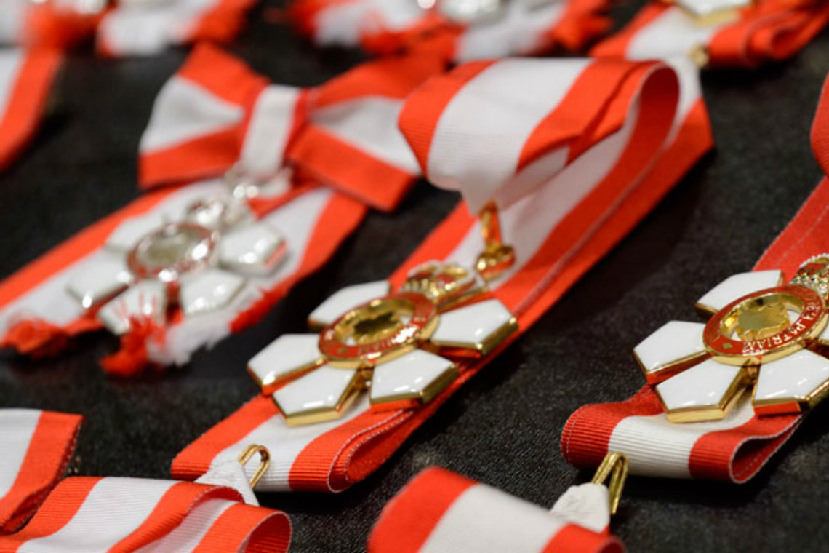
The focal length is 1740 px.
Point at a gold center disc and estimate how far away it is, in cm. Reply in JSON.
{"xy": [379, 330], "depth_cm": 36.7}
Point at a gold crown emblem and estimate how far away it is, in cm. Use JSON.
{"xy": [444, 284], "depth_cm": 37.1}
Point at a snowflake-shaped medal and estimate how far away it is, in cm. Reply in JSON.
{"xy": [382, 344], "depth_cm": 35.8}
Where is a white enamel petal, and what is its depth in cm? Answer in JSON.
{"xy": [699, 386], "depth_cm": 32.0}
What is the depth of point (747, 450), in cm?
31.2
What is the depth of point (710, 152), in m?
0.41
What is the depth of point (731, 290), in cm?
33.9
